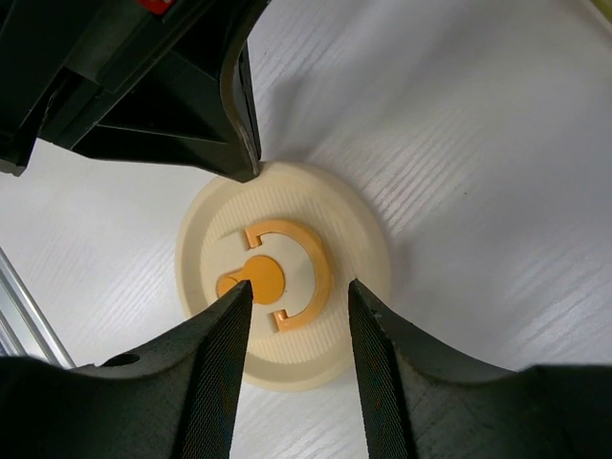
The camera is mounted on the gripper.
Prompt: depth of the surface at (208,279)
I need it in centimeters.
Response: 20.2 cm

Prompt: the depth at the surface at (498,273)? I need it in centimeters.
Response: 15.7 cm

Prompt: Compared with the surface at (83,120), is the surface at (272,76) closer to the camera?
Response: no

